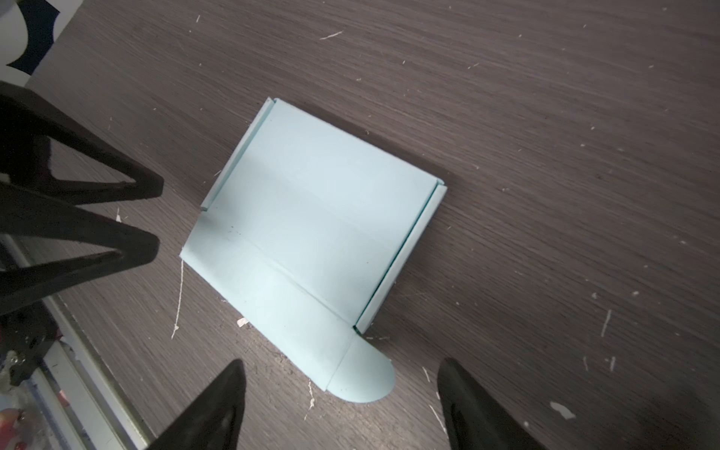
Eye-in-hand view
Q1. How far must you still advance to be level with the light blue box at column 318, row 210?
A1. 9.9 cm.

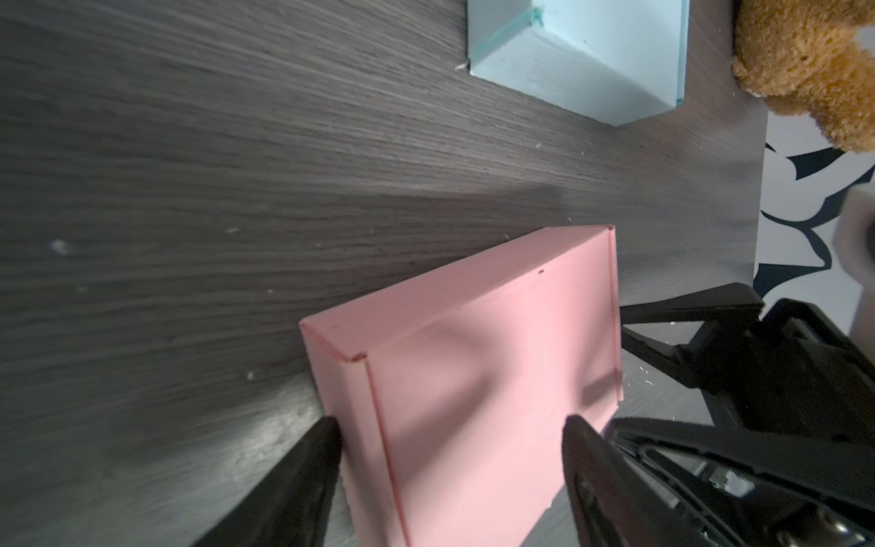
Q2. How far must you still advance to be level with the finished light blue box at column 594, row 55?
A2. 10.4 cm.

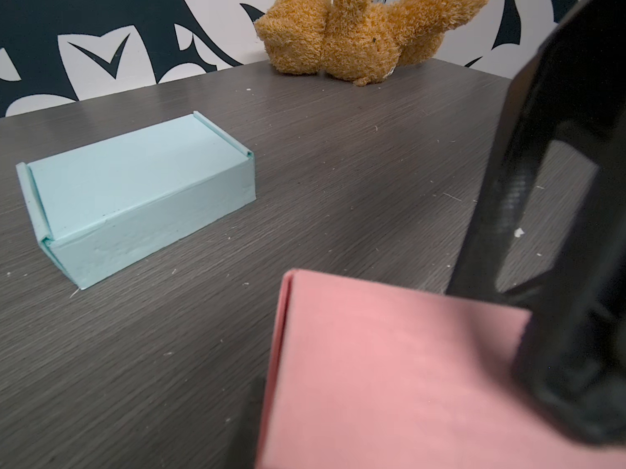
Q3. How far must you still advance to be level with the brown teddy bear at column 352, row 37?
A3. 41.1 cm.

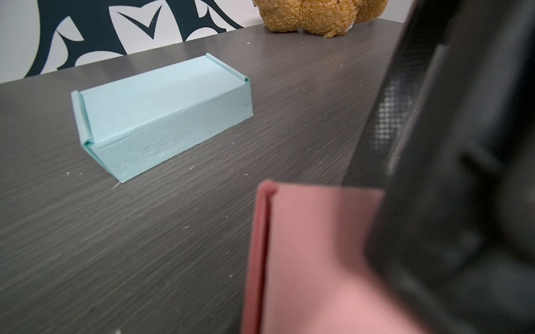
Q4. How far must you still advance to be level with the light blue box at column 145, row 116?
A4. 10.1 cm.

